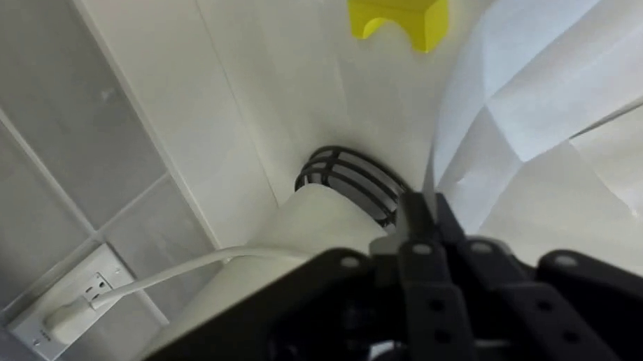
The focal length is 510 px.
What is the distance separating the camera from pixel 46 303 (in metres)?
0.507

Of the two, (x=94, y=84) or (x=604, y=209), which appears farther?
(x=94, y=84)

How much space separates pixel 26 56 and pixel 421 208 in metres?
0.400

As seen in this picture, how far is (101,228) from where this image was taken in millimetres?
530

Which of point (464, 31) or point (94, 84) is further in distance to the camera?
point (94, 84)

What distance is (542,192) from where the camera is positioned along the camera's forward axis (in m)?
0.388

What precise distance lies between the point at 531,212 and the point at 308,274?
34.1 centimetres

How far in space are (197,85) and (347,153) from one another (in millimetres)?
178

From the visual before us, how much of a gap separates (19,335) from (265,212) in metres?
0.309

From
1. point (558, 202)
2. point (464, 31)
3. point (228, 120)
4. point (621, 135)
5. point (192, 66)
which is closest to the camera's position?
point (621, 135)

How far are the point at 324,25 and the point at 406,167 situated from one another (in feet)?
0.489

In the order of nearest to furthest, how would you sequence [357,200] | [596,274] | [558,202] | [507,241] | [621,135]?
[596,274]
[621,135]
[558,202]
[507,241]
[357,200]

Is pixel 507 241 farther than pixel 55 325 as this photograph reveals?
No

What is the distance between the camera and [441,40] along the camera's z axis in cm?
35.5

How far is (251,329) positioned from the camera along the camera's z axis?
0.319 feet

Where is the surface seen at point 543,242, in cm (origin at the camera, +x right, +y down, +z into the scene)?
(18.4, 5.2, 42.5)

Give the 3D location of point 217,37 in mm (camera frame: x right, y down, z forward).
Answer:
(-107, -148, 529)

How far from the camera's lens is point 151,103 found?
512mm

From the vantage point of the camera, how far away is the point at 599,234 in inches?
14.95

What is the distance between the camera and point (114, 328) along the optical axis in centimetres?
58.3

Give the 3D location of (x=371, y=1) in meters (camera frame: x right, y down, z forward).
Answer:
(0.033, -0.119, 0.339)

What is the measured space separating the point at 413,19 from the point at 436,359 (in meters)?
0.276

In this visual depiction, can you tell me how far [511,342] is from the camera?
0.097m
